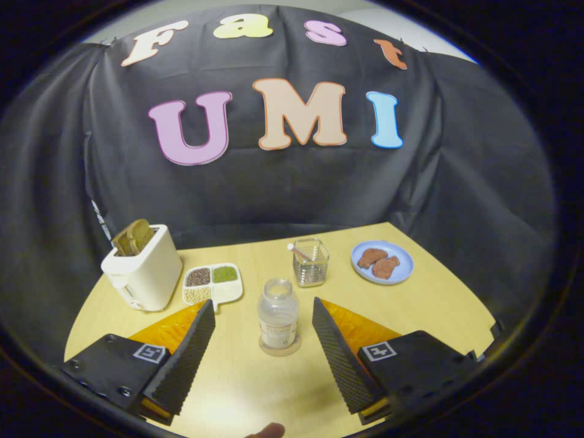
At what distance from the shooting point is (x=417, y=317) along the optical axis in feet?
1.156

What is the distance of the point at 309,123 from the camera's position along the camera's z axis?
0.641m

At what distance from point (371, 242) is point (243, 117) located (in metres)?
0.637

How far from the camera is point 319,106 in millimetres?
617

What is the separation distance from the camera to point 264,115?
1.938ft

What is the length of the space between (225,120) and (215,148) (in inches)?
4.58

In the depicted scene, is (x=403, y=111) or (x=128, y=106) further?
(x=403, y=111)

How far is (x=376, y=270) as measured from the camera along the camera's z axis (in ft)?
1.649

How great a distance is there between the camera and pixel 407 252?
54.8cm

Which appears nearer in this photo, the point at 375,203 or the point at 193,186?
the point at 193,186

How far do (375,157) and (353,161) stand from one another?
113mm

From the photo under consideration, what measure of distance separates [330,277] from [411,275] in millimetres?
255

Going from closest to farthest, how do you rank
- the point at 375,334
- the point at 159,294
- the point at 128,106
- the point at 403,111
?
1. the point at 375,334
2. the point at 159,294
3. the point at 128,106
4. the point at 403,111

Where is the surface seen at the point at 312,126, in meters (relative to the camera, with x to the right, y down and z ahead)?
(0.084, -0.382, 0.650)

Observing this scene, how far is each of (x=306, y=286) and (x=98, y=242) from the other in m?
0.849

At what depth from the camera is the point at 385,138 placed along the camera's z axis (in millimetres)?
744

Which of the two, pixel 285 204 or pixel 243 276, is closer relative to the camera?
pixel 243 276

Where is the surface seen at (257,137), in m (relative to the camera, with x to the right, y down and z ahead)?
(-0.110, -0.320, 0.624)

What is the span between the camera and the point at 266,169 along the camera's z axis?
68.5 cm

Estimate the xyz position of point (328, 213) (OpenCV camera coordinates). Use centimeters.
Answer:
(15.1, -2.5, 82.0)

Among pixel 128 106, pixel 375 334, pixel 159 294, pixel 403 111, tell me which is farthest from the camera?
pixel 403 111

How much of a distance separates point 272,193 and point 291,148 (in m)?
0.204

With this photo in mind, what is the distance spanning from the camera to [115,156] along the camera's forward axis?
491mm
